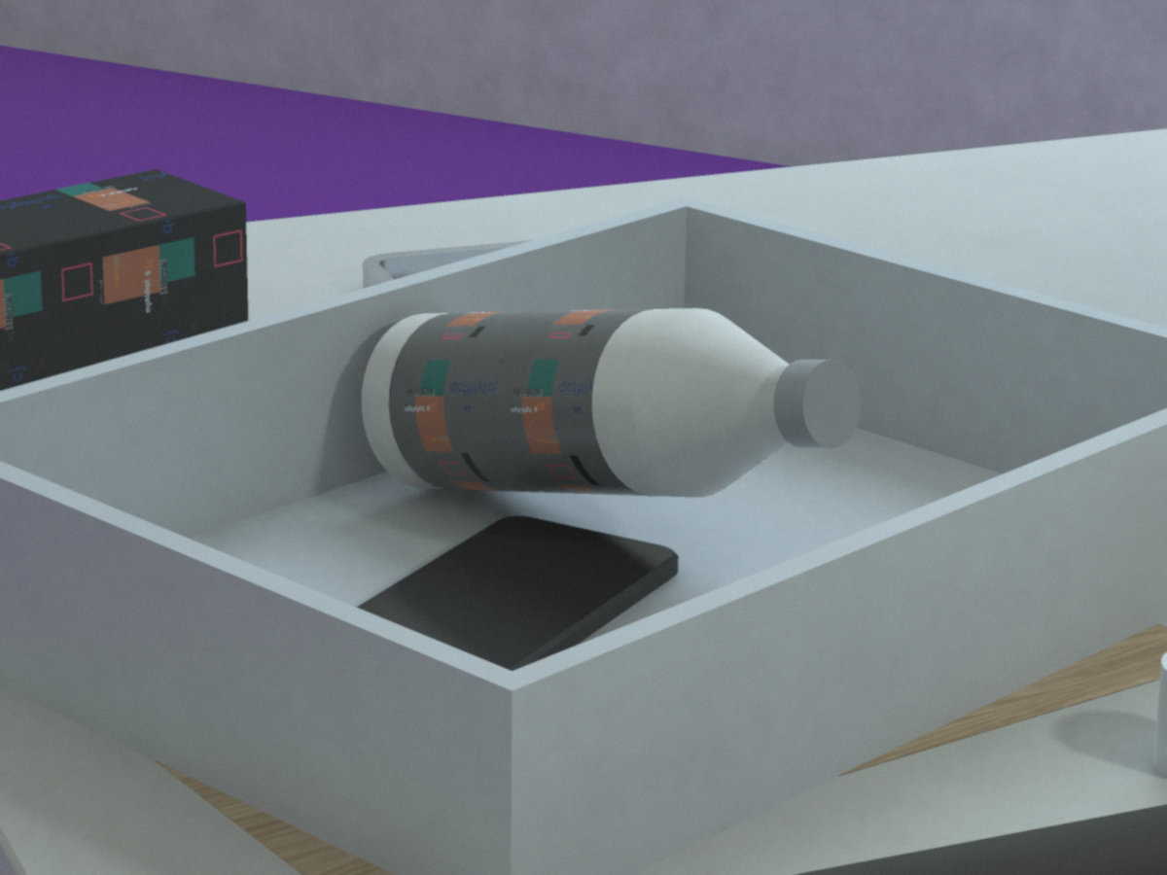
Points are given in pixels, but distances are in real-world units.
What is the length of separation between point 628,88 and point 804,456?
3.28 meters

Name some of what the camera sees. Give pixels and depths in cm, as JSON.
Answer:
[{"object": "bottle", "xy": [592, 402], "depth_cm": 118.7}]

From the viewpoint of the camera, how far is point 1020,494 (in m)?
1.11

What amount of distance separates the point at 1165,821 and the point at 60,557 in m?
0.35

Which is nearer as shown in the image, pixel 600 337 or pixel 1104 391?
pixel 600 337

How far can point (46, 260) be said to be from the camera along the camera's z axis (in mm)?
1350

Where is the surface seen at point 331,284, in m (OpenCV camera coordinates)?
(-0.114, -0.069, 1.546)

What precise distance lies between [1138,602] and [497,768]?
30.6cm

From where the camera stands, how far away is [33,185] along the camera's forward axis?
4.37 metres

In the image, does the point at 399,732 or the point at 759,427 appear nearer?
the point at 399,732

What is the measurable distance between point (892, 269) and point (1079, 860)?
0.40 m

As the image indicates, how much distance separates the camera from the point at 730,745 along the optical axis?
102.8 cm

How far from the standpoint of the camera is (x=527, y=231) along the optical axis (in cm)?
162.8

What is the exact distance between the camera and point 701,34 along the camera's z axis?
4.51m

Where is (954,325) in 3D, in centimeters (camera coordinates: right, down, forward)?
(14.3, -4.3, 131.9)

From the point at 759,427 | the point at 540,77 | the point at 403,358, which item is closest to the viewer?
the point at 759,427

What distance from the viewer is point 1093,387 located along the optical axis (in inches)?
50.34

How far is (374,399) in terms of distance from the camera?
1.27 m
